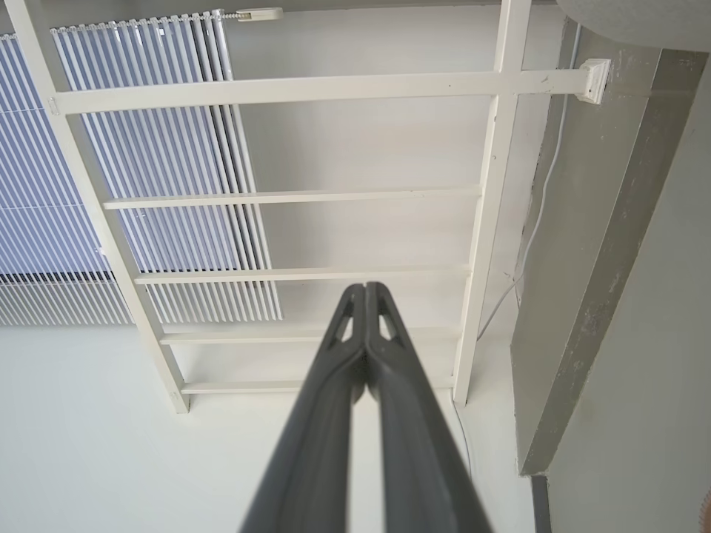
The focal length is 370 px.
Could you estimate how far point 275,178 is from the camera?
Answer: Approx. 1000 mm.
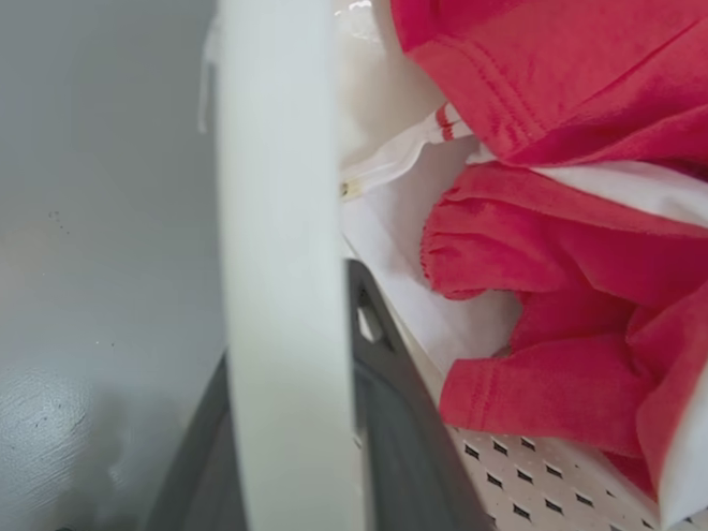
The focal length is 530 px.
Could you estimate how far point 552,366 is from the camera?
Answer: Approx. 186 mm.
